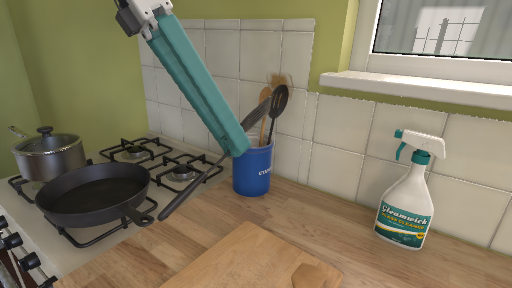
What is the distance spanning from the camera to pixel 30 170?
75.5 centimetres

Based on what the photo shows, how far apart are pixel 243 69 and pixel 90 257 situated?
2.147 feet

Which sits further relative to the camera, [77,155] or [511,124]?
[77,155]

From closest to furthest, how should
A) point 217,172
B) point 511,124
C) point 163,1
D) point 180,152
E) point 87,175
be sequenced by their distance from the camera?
1. point 163,1
2. point 511,124
3. point 87,175
4. point 217,172
5. point 180,152

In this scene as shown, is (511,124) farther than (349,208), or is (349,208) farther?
(349,208)

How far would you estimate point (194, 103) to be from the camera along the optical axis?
1.706ft

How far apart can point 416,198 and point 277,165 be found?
431 millimetres

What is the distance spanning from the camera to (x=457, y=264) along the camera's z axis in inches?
22.37

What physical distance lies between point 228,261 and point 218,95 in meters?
0.328

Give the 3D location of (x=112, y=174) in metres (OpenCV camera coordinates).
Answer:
(-0.439, 0.093, 0.802)

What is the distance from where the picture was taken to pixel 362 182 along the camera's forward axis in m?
0.741

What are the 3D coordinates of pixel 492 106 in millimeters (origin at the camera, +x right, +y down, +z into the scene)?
(447, -71, 495)

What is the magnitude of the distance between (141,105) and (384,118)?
3.517 feet

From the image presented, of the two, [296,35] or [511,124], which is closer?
[511,124]

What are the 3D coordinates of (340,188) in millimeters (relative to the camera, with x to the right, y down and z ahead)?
(253, 133, 786)

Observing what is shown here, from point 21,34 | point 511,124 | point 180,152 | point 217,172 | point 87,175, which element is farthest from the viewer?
point 21,34

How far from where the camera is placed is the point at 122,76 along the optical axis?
4.213 feet

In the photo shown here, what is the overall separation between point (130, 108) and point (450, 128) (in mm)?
1312

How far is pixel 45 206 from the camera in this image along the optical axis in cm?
63.8

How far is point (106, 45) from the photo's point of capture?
1.284 meters

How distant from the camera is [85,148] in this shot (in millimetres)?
1807

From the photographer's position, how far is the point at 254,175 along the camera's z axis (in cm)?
74.8

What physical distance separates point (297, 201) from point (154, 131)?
2.673ft
